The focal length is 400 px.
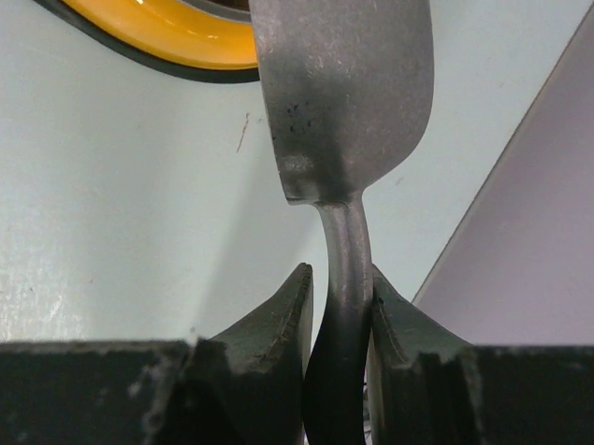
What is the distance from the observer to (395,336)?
0.258ft

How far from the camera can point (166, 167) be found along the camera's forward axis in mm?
244

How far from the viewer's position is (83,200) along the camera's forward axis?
235 millimetres

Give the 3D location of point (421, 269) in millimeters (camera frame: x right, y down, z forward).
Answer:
(131, 50, 413)

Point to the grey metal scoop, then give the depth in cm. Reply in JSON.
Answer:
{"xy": [344, 91], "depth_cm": 8.8}

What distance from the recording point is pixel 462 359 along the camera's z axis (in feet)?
0.122

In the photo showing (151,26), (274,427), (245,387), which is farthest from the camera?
(151,26)

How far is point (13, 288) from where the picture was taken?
249 mm

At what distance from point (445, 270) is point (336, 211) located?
0.372 meters

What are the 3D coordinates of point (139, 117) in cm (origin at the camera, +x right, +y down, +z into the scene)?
(-8.2, -5.6, 22.2)

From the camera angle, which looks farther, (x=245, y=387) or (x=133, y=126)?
(x=133, y=126)

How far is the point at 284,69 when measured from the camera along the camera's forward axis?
86 millimetres

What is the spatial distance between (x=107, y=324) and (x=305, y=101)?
26.0 centimetres

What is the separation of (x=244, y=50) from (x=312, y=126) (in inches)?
4.80

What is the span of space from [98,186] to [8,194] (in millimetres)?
40

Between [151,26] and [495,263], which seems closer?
[151,26]

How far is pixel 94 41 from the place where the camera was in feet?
0.641

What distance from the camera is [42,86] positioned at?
0.649 ft
